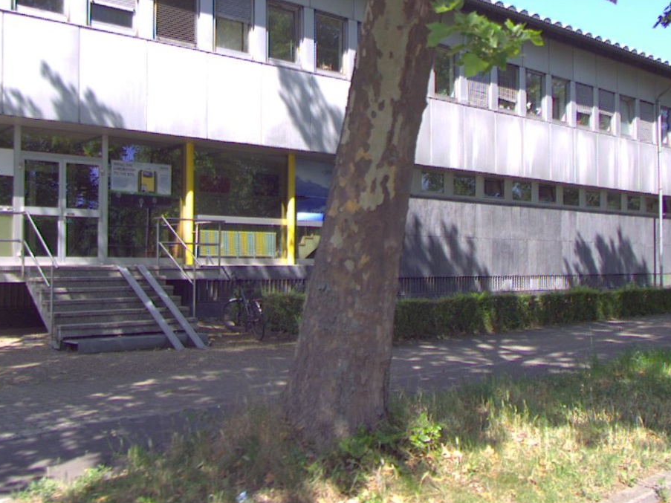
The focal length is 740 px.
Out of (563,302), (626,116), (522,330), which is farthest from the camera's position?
(626,116)

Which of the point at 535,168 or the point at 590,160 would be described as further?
the point at 590,160

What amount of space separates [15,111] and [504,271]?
16.0 m

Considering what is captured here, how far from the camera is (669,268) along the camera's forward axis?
31662mm

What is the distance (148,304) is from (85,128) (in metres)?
4.40

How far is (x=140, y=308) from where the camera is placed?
41.1 feet

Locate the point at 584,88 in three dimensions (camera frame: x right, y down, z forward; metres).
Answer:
(8.52, -5.41, 26.62)

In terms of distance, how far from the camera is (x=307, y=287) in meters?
18.5

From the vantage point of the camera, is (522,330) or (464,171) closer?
(522,330)

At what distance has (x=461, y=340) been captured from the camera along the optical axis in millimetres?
13301

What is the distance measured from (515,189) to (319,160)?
321 inches

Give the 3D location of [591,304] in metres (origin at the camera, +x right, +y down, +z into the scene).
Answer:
(5.77, 1.16, 17.61)

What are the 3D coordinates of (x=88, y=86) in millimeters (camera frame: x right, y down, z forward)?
(-4870, -3139, 14085)

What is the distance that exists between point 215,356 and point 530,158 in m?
16.2

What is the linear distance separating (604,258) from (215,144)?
1696 centimetres

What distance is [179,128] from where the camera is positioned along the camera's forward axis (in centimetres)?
1552

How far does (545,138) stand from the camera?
2479 centimetres

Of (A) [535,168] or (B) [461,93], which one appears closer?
(B) [461,93]

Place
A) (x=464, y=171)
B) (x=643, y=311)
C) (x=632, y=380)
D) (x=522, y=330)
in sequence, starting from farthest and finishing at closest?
(x=464, y=171)
(x=643, y=311)
(x=522, y=330)
(x=632, y=380)

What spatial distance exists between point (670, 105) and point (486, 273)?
13.1 metres

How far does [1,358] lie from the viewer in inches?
396

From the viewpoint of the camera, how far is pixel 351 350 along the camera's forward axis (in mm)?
12013

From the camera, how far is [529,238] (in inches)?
987
